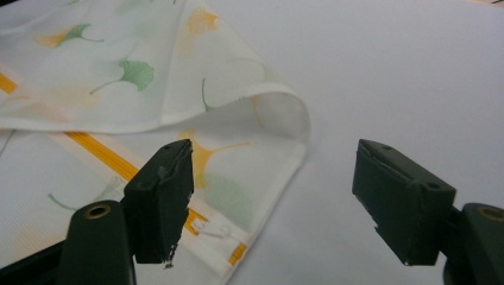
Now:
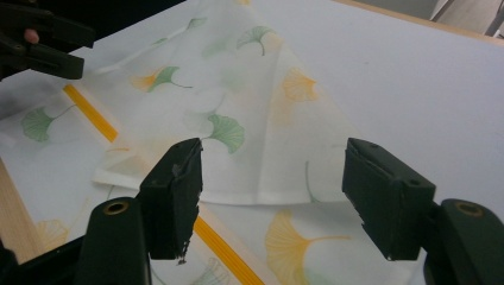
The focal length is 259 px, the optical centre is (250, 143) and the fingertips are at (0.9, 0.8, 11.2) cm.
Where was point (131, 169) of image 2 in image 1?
[33, 114]
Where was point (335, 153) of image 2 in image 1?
[230, 68]
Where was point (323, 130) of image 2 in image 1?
[221, 52]
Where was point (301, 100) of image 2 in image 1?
[202, 31]
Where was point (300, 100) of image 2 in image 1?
[201, 31]
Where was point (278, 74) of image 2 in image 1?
[185, 15]
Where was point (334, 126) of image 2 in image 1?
[230, 46]
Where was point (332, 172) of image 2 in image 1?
[226, 82]
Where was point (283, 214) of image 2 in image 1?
[187, 133]
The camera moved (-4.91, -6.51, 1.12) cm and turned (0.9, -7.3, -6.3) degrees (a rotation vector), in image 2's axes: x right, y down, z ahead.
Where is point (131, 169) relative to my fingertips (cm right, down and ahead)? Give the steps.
Match in image 1: (33, 114)
Lens distortion: small
Corrected for the turn = (33, 114) rotated by (-0.9, 7.3, 6.3) degrees = (88, 101)
Disparity in y = 101 - 169 = -68 px
Pixels from centre = 101 - 143 = -42 px
Depth = (focal length · move down - pixels from centre · move ahead) / disparity = (259 · (-6.51) - (-42) · 1.12) / (-68) = (-1686.09 - (-47.04)) / (-68) = -1639.05 / (-68) = 24.1 cm
Right of the camera ≈ -11.2 cm
Down from the camera ≈ 2.5 cm
Offset = (right, down, depth) - fingertips = (-11.2, 2.5, 24.1) - (0.9, 0.8, 11.2) = (-12.1, 1.7, 12.9) cm
Would closing now pinch that exact spot? no
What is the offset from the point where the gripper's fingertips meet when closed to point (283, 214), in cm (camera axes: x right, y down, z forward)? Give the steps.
Match in image 1: (187, 133)
Lens distortion: small
Corrected for the turn = (187, 133) rotated by (-0.9, 7.3, 6.3) degrees = (222, 132)
Disparity in y = 132 - 214 = -82 px
Pixels from centre = 132 - 143 = -11 px
Depth = (focal length · move down - pixels from centre · move ahead) / disparity = (259 · (-6.51) - (-11) · 1.12) / (-82) = (-1686.09 - (-12.32)) / (-82) = -1673.77 / (-82) = 20.4 cm
Right of the camera = (x - centre x) · depth / focal length = (283 - 250) · 20.4 / 259 = 2.6 cm
Down from the camera = (y - centre y) · depth / focal length = (214 - 143) · 20.4 / 259 = 5.6 cm
Offset = (right, down, depth) - fingertips = (2.6, 5.6, 20.4) - (0.9, 0.8, 11.2) = (1.7, 4.8, 9.2) cm
Would closing now pinch that exact spot? no
